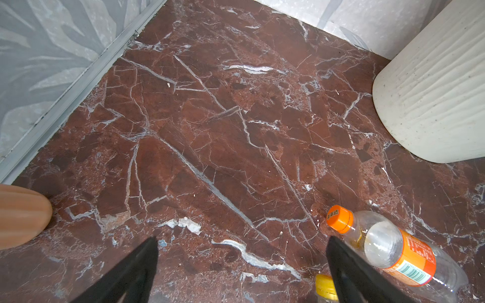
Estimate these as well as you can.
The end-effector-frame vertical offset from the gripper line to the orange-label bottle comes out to 11.7 cm down.
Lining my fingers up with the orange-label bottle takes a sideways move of 20.2 cm to the right.
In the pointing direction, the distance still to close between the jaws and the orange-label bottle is 5.5 cm.
